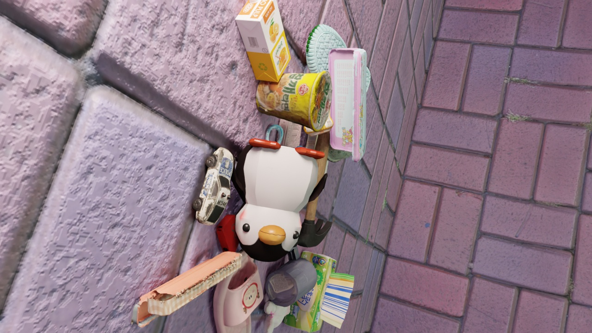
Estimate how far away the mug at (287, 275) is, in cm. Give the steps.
Edges: (305, 259), (267, 301)
True size: about 12.6 cm
Apparent size = sqrt((305 - 267)^2 + (301 - 259)^2) = 57 px
Focal length: about 420 px
Distance = focal length * true size / apparent size = 420 * 12.6 / 57 = 92.8 cm
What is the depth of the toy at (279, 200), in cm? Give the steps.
Edges: (270, 140), (270, 261)
True size: about 19.5 cm
Apparent size = 261 - 140 = 121 px
Distance = focal length * true size / apparent size = 420 * 19.5 / 121 = 67.7 cm
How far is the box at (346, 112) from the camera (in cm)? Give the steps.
Edges: (351, 48), (353, 161)
True size: about 22.5 cm
Apparent size = sqrt((353 - 351)^2 + (161 - 48)^2) = 113 px
Distance = focal length * true size / apparent size = 420 * 22.5 / 113 = 83.6 cm
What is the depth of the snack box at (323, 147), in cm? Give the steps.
Edges: (315, 135), (315, 185)
True size: about 11.6 cm
Apparent size = 185 - 135 = 50 px
Distance = focal length * true size / apparent size = 420 * 11.6 / 50 = 97.4 cm
